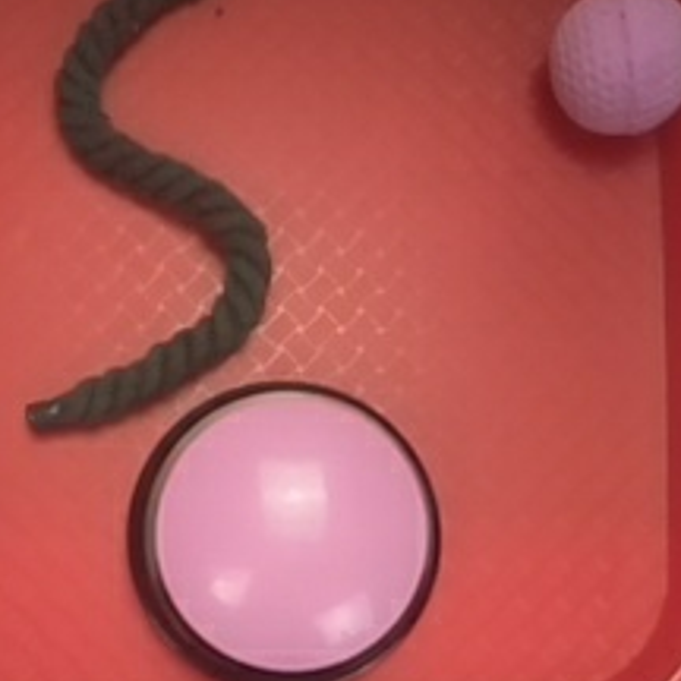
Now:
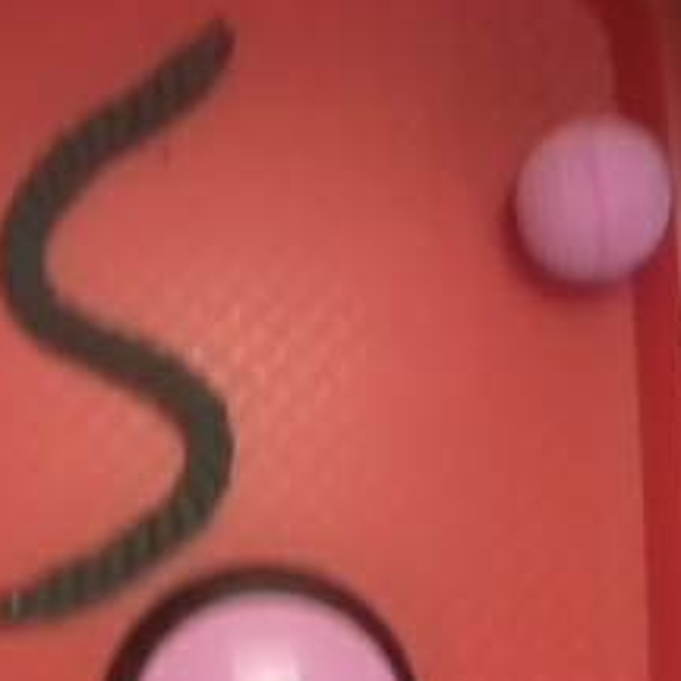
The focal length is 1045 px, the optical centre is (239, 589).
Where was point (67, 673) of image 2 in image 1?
[100, 479]
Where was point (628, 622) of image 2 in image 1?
[647, 469]
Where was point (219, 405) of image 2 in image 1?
[258, 236]
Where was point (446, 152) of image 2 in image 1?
[484, 20]
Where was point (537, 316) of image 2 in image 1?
[566, 174]
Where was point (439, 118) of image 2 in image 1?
out of view
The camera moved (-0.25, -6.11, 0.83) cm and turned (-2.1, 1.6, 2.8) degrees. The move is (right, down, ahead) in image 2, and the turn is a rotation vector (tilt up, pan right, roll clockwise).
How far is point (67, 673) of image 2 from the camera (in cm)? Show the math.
In image 1: (100, 479)
Lens distortion: small
Corrected for the turn = (100, 479) rotated by (2.1, -1.6, -2.8) degrees = (63, 447)
Parallax in y = 447 - 673 = -226 px
Pixels from centre = 447 - 589 = -142 px
Depth = (focal length * move down - pixels from centre * move ahead) / parallax = (1045 * (-6.11) - (-142) * 0.83) / (-226) = (-6384.95 - (-117.86)) / (-226) = -6267.09 / (-226) = 27.7 cm
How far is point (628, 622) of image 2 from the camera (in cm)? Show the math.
In image 1: (647, 469)
Lens distortion: small
Corrected for the turn = (647, 469) rotated by (2.1, -1.6, -2.8) degrees = (609, 412)
Parallax in y = 412 - 622 = -210 px
Pixels from centre = 412 - 589 = -177 px
Depth = (focal length * move down - pixels from centre * move ahead) / parallax = (1045 * (-6.11) - (-177) * 0.83) / (-210) = (-6384.95 - (-146.91)) / (-210) = -6238.04 / (-210) = 29.7 cm
